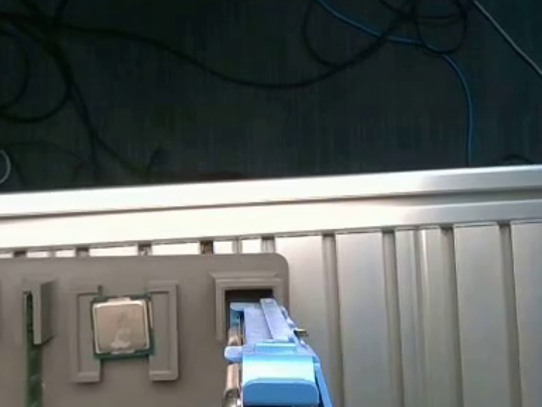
Operator: Does the gap between the lens and the square processor chip located at [119, 328] exceed 50 centimetres?
A: Yes
B: No
Robot: B
Operator: Figure out whether the ribbed aluminium table located at [525, 346] or the disk located at [278, 394] is nearer the camera.
A: the ribbed aluminium table
B: the disk
Robot: B
Operator: i need the depth for the spot at [40, 270]
A: 8.9 centimetres
B: 34.0 centimetres
C: 13.9 centimetres
D: 21.7 centimetres
Robot: B
Operator: What's the 3D distance the disk located at [278, 394] to the square processor chip located at [119, 328]?
A: 13.2 centimetres
B: 23.2 centimetres
Robot: B
